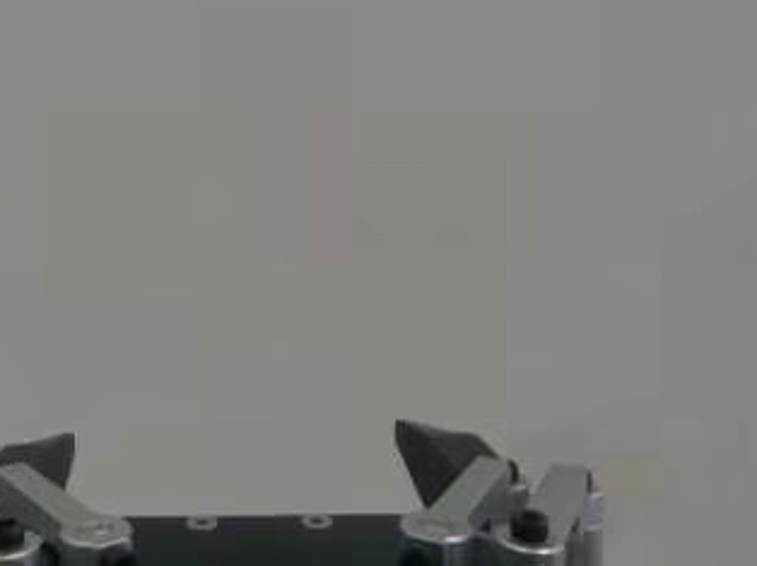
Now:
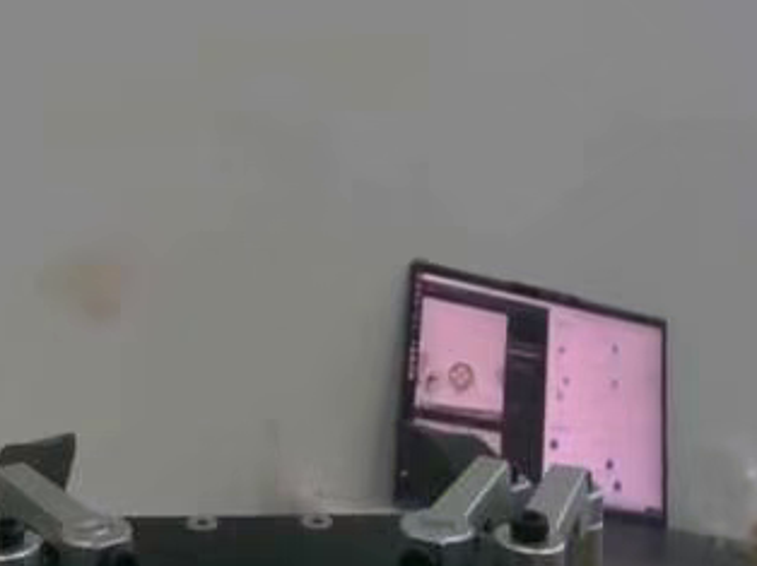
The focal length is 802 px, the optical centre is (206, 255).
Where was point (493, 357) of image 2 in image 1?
out of view
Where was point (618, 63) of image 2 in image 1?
out of view
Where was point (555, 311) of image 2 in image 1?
out of view
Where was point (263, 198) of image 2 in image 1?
[755, 346]
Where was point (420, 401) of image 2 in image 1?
out of view
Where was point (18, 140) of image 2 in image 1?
[431, 288]
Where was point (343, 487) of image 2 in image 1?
out of view
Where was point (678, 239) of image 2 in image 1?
out of view
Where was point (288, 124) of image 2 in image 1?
out of view
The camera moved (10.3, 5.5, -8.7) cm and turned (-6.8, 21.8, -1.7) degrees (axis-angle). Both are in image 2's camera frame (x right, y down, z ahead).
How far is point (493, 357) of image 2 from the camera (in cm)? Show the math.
Match in image 1: out of view, so can't triangulate
Depth by eye ≈ 85.9 cm
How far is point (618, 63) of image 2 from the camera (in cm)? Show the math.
Match in image 1: out of view, so can't triangulate
Depth by eye ≈ 94.3 cm
